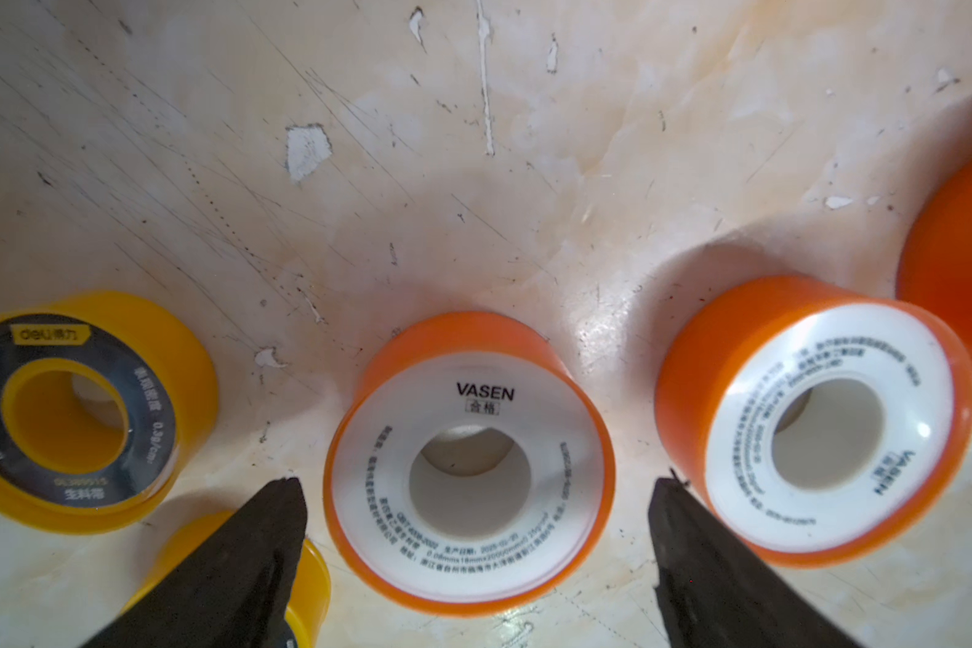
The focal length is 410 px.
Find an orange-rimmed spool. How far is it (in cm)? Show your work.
Location: (460, 549)
Edge pixels: (345, 558), (577, 385)
Span in pixels = √((577 − 345)² + (558 − 385)²) = 289 px
True span ≈ 7.0 cm
Distance from the camera = focal length × true span ÷ span in pixels = 410 × 7.0 ÷ 289 = 9.9 cm
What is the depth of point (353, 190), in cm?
10.6
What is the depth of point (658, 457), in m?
0.13
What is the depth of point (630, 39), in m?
0.10
